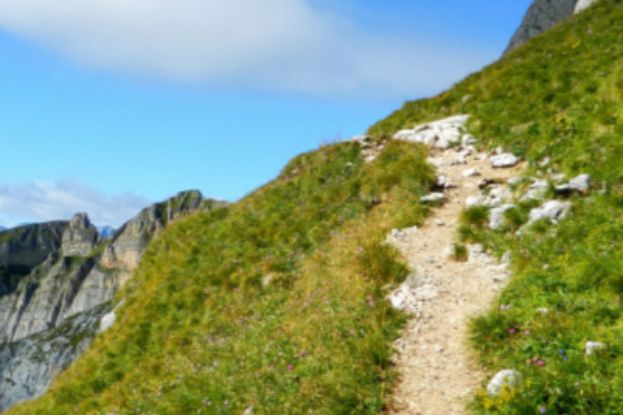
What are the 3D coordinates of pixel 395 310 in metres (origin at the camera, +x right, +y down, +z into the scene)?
(1.70, 2.10, 13.01)

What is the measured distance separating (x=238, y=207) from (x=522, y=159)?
11.8 m

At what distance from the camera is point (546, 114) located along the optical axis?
20905mm

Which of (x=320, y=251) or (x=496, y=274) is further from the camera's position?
(x=320, y=251)

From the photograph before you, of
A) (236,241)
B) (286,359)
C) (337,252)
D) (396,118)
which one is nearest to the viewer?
(286,359)

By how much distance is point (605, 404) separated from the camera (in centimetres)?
870

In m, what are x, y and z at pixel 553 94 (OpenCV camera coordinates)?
(8.79, -4.28, 22.18)

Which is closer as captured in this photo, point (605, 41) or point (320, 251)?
point (320, 251)

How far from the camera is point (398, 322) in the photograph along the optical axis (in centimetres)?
1258

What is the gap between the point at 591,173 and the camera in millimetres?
15298

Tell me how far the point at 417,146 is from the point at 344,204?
3.97m

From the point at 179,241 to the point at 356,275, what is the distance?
11991 mm

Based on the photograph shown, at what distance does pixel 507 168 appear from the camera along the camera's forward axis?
764 inches

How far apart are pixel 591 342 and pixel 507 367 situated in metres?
1.31

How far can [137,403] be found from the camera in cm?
1434

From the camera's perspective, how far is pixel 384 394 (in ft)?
35.2

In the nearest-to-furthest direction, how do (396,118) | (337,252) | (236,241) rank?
(337,252) < (236,241) < (396,118)

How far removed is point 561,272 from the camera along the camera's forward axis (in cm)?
1226

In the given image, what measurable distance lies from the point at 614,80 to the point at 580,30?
11568 millimetres

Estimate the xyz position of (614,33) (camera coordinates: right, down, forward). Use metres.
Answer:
(12.84, -7.58, 25.82)

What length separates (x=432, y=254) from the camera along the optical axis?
15.4 m

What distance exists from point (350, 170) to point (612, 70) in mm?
9798

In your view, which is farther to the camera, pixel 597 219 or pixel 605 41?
pixel 605 41
